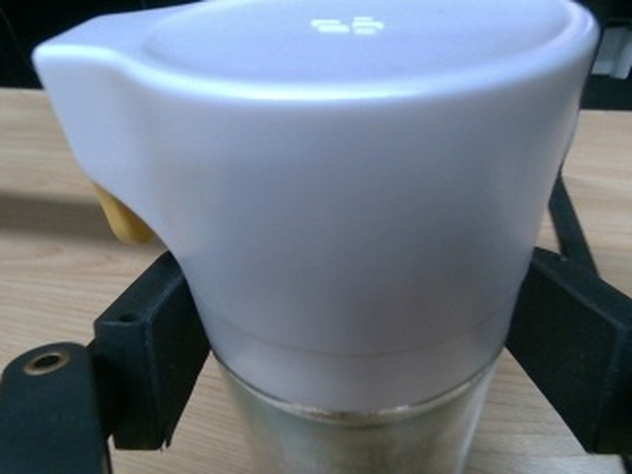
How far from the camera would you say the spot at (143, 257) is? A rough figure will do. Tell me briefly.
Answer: The depth is 12 inches.
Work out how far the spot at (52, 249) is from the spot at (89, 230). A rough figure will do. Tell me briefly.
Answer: About 1 inch apart.
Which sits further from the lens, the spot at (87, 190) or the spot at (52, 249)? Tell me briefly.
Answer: That's the spot at (87, 190).
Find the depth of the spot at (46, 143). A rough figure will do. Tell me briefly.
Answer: Its depth is about 18 inches.
